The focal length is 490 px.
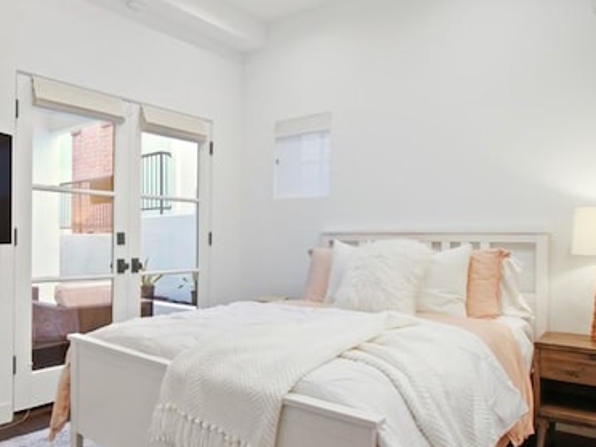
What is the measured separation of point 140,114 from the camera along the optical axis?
3.78 meters

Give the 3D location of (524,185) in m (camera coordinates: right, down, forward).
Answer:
(1.43, -0.24, 3.14)

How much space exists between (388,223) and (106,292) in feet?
7.08

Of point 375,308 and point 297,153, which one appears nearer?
point 375,308

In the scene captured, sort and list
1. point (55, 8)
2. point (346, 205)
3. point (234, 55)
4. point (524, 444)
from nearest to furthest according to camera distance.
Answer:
1. point (524, 444)
2. point (55, 8)
3. point (346, 205)
4. point (234, 55)

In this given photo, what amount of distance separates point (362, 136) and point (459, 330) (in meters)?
2.02

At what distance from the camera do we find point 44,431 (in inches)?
110

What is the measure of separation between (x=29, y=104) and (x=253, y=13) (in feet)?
6.81

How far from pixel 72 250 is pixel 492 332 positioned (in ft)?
8.93

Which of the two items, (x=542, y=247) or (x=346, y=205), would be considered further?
(x=346, y=205)

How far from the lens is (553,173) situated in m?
3.04

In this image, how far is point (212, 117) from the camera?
14.4 ft

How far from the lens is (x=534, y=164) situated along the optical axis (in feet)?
10.2

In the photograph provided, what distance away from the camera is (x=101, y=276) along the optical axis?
3527 millimetres

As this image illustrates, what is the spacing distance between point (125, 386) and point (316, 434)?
103 cm

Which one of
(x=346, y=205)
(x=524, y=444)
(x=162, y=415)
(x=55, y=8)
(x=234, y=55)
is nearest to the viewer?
(x=162, y=415)

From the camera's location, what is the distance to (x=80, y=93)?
338cm

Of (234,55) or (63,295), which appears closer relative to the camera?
(63,295)

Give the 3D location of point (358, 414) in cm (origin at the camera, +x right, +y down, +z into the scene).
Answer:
(16, 53, 133)

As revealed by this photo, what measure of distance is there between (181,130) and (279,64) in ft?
3.56

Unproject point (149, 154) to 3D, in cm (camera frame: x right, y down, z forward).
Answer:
(-119, -55, 391)

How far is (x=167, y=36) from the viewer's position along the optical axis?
4017mm

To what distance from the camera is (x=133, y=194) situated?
147 inches
